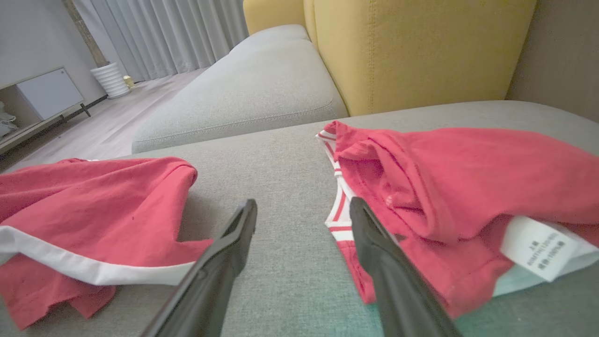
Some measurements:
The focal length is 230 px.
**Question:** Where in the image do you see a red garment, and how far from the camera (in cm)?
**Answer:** (444,187), 14 centimetres

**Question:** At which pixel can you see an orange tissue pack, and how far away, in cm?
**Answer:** This image doesn't seem to have an orange tissue pack in it.

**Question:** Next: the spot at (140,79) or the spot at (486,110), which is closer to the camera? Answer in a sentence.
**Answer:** Between the spot at (140,79) and the spot at (486,110), the one more in the foreground is the spot at (486,110).

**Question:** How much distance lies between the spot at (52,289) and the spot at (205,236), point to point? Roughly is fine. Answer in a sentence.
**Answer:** The distance from the spot at (52,289) to the spot at (205,236) is 10 centimetres.

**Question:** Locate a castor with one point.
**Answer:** I can't see the castor here.

